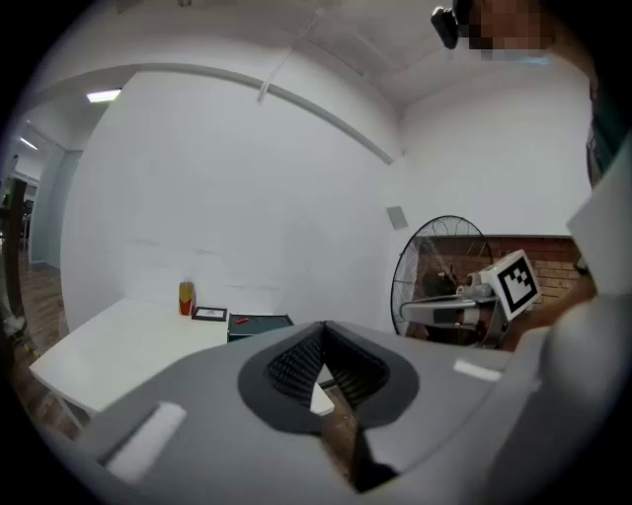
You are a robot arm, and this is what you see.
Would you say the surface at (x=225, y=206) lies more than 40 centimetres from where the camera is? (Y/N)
Y.

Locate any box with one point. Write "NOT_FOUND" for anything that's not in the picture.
(x=259, y=322)

